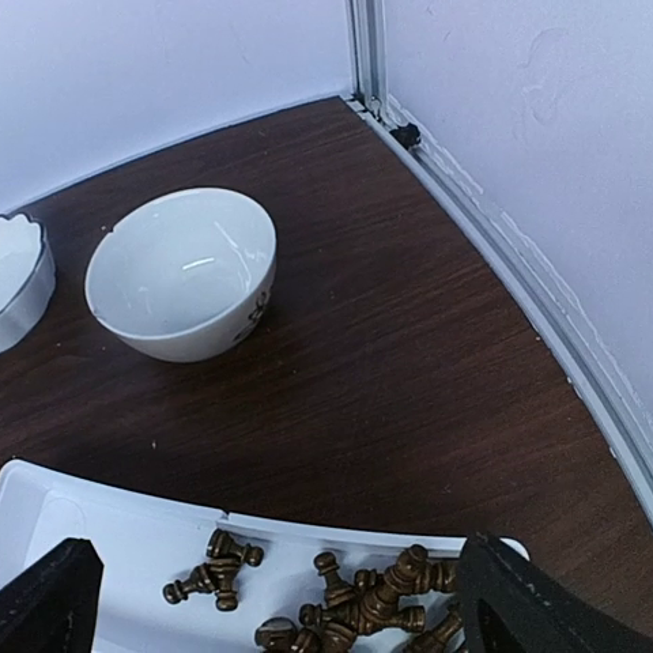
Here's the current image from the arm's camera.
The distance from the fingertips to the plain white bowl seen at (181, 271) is 9.6 inches.
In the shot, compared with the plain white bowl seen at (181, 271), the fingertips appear lower.
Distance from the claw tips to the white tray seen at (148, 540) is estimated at 6.5 inches.
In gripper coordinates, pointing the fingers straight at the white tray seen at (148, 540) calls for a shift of 2.7 inches to the left and 4.4 inches down.
